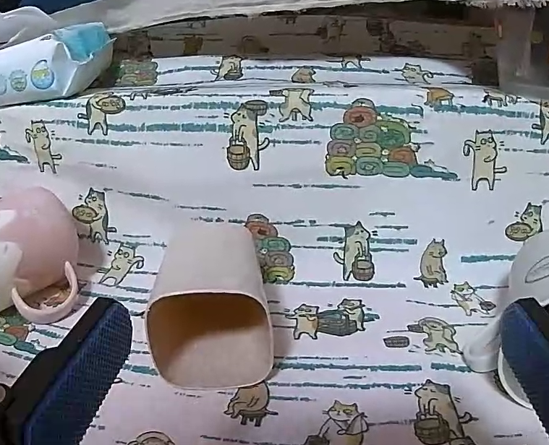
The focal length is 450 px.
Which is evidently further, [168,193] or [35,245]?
[168,193]

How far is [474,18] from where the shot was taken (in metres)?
0.440

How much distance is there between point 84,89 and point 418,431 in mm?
395

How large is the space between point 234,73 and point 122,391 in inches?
11.95

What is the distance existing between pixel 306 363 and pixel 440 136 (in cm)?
20.3

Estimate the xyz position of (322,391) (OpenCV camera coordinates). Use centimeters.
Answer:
(2.6, 9.8, 24.2)

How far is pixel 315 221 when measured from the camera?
36.3 centimetres

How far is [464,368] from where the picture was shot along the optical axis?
0.250 meters

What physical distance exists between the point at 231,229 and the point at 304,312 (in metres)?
0.082

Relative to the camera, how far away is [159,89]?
1.237 feet

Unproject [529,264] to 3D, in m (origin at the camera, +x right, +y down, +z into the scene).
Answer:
(0.154, 0.030, 0.239)

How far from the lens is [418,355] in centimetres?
26.3

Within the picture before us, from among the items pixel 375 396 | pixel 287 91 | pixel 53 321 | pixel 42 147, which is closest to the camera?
pixel 375 396

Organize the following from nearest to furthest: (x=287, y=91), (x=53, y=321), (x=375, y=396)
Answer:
(x=375, y=396) < (x=53, y=321) < (x=287, y=91)

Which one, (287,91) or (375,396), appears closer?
(375,396)

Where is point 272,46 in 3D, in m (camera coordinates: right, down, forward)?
(-0.005, -0.193, 0.464)

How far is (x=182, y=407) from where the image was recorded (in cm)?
23.3

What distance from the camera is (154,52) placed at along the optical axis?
47.1 centimetres

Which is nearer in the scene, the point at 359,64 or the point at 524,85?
the point at 524,85

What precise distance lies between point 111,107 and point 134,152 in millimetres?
43

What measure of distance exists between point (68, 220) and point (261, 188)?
0.161m

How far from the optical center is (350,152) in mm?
343

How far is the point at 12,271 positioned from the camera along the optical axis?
0.287m
